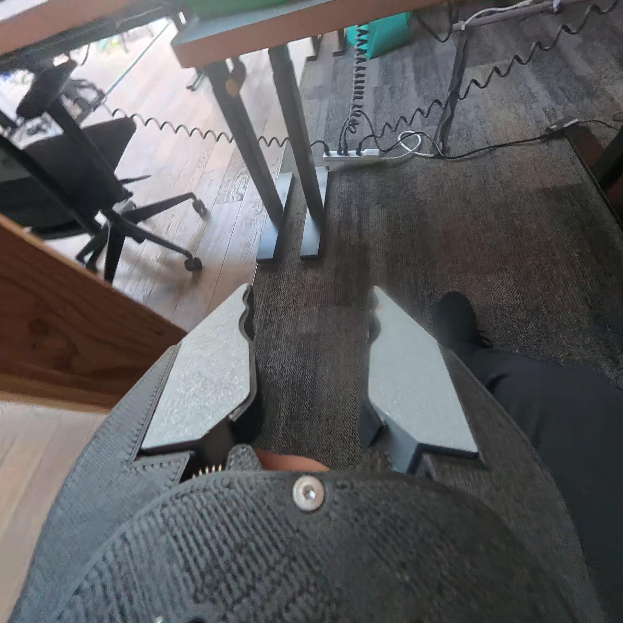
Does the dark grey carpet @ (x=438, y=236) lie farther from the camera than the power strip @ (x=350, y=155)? No
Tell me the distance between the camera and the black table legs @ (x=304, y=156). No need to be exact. 92 centimetres
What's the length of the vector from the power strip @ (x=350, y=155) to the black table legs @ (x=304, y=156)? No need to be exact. 42 centimetres
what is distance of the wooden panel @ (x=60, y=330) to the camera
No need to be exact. 35 centimetres
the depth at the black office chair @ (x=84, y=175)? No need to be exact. 80 centimetres
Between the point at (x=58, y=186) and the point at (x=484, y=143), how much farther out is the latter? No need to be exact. 41 centimetres
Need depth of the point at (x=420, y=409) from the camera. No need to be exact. 7 centimetres
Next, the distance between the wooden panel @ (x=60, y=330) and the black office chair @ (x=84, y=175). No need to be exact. 73 centimetres
